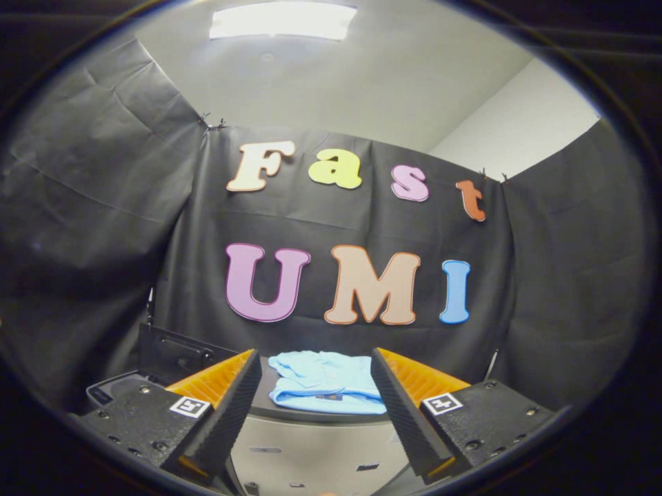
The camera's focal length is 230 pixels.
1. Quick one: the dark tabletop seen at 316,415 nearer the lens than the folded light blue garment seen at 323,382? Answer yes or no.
yes
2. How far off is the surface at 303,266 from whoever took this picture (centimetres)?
around 73.9 centimetres
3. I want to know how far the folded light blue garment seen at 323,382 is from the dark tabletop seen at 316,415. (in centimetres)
around 9.3 centimetres
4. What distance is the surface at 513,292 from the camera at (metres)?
around 0.784 metres
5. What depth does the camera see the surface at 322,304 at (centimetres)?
around 70.5 centimetres
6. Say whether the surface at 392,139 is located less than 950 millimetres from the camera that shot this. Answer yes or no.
no
